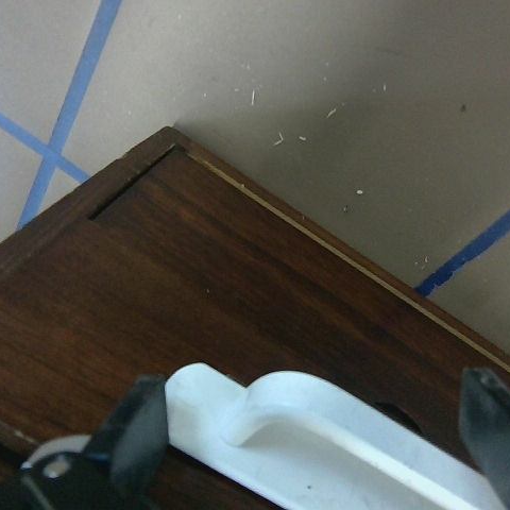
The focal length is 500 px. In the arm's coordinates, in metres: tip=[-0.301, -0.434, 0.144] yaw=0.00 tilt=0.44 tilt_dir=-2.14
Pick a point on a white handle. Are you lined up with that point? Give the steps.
White handle: at (333, 436)
Where the gripper would land: (313, 374)
Gap right in the image: about 0.010 m
Gap up in the image: about -0.003 m
Image right, in the arm's axes = (cos(yaw), sin(yaw)) = (cos(0.00), sin(0.00)) = (1.000, 0.000)
Image up, in the arm's axes = (-sin(yaw), cos(yaw)) = (0.000, 1.000)
Move = gap right * image right + gap up * image up = 0.010 * (1.000, 0.000) + (-0.003) * (0.000, 1.000) = (0.010, -0.003) m
Goal = tip + move = (-0.301, -0.434) + (0.010, -0.003) = (-0.291, -0.437) m
Distance to move = sqrt(0.010^2 + (-0.003)^2) = 0.010 m
Lined up (within 0.02 m)? 0.010 < 0.02, so yes
